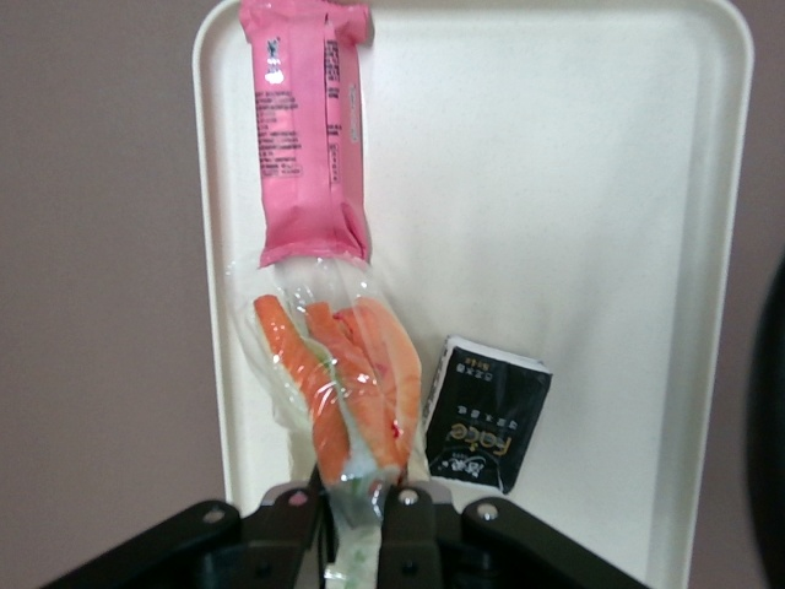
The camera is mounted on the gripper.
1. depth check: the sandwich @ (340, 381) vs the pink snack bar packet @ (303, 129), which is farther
The farther one is the pink snack bar packet.
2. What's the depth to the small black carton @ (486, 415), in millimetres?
I'd say 230 mm.
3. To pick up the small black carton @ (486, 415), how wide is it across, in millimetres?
Probably around 54 mm.
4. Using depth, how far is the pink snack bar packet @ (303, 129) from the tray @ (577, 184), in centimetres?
My estimate is 13.9 cm.
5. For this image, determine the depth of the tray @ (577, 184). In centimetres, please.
Its depth is about 24.2 cm.
